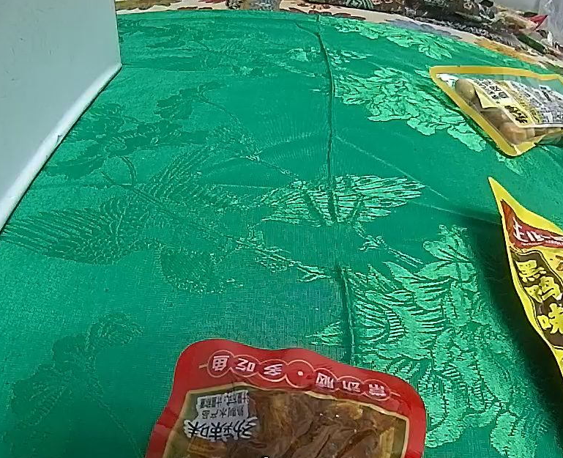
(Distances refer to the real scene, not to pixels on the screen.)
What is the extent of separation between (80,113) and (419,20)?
0.78 meters

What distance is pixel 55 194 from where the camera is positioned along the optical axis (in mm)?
185

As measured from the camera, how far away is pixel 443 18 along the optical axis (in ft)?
2.71

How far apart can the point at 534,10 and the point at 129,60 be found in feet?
3.77

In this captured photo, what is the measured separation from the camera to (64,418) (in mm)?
107

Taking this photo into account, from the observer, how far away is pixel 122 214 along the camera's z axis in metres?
0.17

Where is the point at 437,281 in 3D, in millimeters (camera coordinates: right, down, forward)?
(58, 17, 161)

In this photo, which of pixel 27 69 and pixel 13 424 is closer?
pixel 13 424

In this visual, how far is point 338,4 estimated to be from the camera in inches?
31.82

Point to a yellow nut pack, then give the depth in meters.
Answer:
(512, 107), 0.263 meters

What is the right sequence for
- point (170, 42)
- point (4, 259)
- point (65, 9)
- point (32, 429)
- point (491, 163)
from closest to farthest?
point (32, 429), point (4, 259), point (65, 9), point (491, 163), point (170, 42)

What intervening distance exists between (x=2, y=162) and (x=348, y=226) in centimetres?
14.7

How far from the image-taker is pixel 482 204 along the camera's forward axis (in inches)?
8.04

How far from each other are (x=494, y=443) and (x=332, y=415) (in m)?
0.05

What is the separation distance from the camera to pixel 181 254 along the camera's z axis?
0.16 meters

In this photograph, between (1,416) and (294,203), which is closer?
(1,416)

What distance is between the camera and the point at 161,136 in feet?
0.74

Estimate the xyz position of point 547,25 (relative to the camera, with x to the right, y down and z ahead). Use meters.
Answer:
(0.685, -0.569, 0.942)

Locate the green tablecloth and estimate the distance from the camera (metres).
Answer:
[263, 163], 0.209 metres
